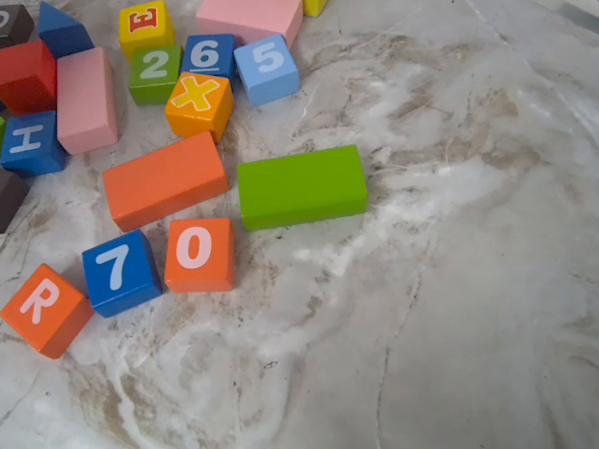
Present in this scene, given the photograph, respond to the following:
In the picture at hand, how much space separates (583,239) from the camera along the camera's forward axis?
204mm

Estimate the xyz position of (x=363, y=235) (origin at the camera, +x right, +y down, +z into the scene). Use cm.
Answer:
(3.0, 0.5, 20.9)

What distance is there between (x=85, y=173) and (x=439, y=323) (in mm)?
196

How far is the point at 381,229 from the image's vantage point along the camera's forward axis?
20.9 cm

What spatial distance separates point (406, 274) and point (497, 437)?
0.225 ft

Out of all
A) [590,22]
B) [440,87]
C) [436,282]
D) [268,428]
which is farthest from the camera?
[590,22]

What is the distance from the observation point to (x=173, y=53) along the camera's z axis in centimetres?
24.7

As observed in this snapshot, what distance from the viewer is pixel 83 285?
0.202 meters

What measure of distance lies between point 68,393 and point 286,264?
11.2 cm

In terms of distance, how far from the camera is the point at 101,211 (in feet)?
0.724

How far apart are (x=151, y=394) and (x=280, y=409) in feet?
0.185

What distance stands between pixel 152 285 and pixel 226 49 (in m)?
0.134

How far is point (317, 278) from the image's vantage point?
0.200 m

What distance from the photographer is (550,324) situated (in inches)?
7.38

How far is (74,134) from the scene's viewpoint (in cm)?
22.6

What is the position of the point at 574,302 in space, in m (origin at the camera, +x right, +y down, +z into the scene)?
(0.114, 0.031, 0.191)

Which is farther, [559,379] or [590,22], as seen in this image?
[590,22]

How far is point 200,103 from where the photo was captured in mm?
224

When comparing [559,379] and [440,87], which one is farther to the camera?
[440,87]

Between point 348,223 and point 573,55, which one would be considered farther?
point 573,55

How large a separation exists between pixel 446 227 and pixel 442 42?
0.112 meters

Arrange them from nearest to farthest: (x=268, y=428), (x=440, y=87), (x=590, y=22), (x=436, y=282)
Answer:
1. (x=268, y=428)
2. (x=436, y=282)
3. (x=440, y=87)
4. (x=590, y=22)

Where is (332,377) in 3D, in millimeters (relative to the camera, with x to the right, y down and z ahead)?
(13, 60, 180)
